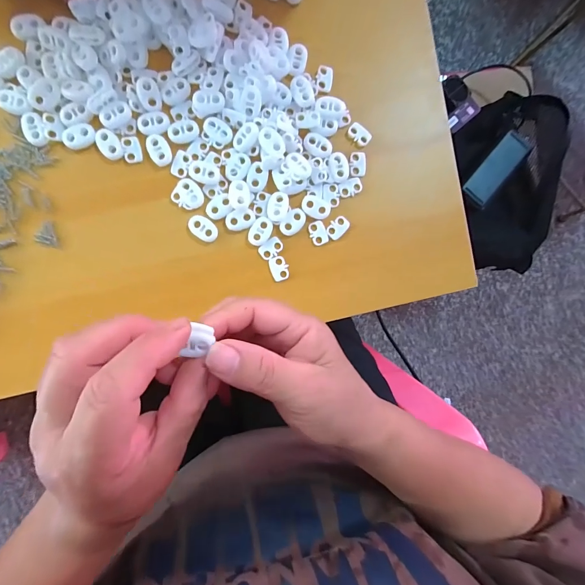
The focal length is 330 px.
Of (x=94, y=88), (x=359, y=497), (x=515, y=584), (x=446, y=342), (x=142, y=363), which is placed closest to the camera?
(x=142, y=363)

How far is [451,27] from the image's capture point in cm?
81.8

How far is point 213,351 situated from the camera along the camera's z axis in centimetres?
16.3

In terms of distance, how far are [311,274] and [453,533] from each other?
0.223 meters

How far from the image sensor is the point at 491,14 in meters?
0.830

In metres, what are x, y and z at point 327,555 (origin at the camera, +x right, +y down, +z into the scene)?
(0.022, 0.164, 0.207)

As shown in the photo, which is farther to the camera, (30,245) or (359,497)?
(359,497)

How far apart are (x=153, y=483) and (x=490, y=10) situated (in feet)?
3.894

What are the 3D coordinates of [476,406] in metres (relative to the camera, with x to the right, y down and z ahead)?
(0.484, 0.301, 0.872)

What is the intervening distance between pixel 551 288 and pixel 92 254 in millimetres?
1047

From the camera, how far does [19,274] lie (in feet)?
0.780

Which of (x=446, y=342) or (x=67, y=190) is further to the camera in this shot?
(x=446, y=342)

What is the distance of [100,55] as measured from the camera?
0.229 m

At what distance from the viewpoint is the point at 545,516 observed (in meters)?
0.247

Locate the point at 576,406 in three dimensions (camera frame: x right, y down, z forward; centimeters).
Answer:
(77.0, 31.0, 89.9)

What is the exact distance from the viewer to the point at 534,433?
2.905 feet

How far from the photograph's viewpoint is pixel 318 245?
257 millimetres

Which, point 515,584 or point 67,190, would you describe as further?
point 67,190

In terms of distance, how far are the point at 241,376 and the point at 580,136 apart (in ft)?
3.875

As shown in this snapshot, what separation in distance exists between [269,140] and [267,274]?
3.84 inches

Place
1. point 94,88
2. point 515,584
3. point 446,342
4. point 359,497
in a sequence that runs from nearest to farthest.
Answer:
1. point 515,584
2. point 94,88
3. point 359,497
4. point 446,342

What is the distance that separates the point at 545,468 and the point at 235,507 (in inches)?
40.49

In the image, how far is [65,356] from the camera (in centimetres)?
13.5
